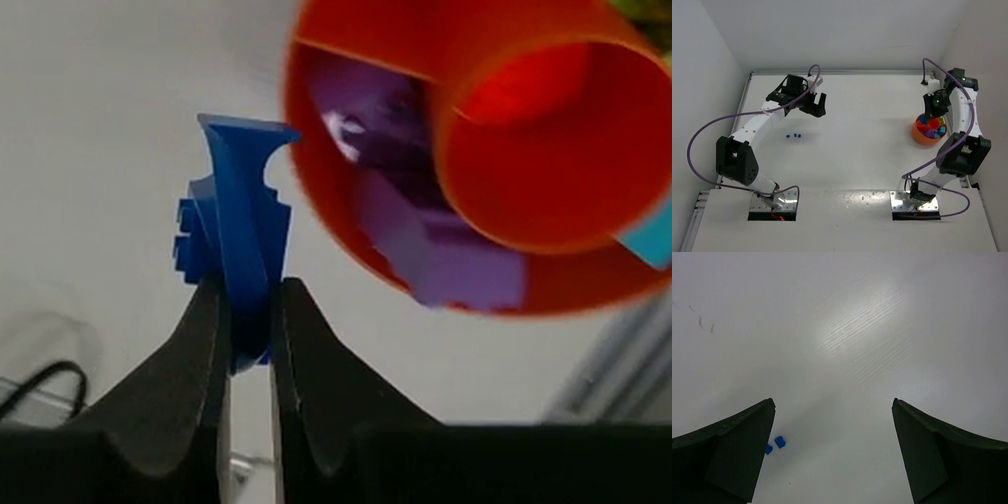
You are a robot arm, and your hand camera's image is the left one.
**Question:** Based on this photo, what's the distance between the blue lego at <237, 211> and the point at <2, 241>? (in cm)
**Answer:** about 27.4 cm

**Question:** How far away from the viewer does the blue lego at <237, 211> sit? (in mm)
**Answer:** about 136 mm

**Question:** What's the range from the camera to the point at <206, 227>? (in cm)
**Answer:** about 14.0 cm

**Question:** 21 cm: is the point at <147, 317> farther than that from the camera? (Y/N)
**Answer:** Y

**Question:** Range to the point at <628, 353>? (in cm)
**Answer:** about 41.8 cm

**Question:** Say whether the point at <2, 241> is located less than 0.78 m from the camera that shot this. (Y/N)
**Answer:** Y

